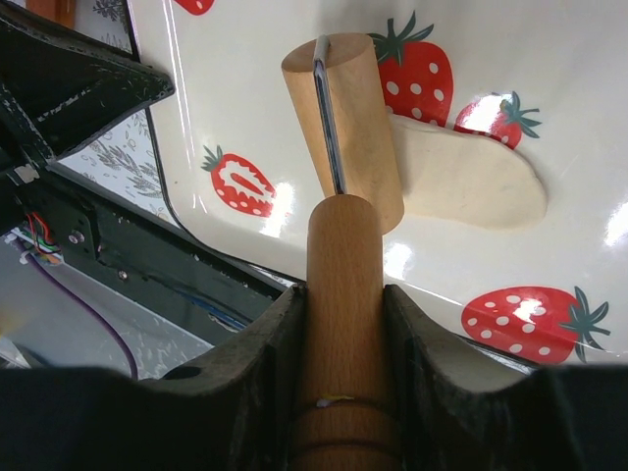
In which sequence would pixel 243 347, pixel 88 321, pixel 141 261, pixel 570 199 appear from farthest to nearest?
pixel 88 321
pixel 141 261
pixel 570 199
pixel 243 347

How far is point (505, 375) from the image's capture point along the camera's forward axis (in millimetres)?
68

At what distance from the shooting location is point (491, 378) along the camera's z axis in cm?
6.6

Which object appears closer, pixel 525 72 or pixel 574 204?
pixel 525 72

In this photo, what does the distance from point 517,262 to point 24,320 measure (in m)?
0.69

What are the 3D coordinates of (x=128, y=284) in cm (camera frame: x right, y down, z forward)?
(-18.8, 5.0, 44.6)

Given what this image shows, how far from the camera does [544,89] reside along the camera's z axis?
0.18m

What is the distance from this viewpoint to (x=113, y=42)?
0.900 feet

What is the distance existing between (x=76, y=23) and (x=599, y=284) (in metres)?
0.35

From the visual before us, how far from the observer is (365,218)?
6.14 inches

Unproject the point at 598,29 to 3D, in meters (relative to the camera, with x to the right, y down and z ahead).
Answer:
(0.115, -0.083, 0.162)

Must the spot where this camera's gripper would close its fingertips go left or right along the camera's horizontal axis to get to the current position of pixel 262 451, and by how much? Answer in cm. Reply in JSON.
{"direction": "left", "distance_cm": 2.1}

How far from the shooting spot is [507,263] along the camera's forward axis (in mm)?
244

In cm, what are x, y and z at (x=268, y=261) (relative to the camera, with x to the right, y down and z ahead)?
(-3.4, 2.0, 32.3)

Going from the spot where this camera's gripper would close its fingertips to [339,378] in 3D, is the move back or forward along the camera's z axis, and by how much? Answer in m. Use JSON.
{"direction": "back", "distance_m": 0.037}

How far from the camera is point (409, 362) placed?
9.7 cm

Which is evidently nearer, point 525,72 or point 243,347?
point 243,347

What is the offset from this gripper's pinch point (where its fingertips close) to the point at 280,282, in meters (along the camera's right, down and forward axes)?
(-0.038, 0.018, 0.202)

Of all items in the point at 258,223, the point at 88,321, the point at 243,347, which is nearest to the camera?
the point at 243,347

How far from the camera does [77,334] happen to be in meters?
0.59

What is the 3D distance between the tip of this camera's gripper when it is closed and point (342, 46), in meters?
0.10

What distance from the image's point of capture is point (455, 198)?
23.1 cm

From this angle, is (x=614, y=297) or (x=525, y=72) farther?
(x=614, y=297)

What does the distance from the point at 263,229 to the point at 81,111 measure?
0.13 metres

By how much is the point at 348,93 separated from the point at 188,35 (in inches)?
4.87

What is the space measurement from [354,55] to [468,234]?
0.417 ft

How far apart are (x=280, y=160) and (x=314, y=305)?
15.6 centimetres
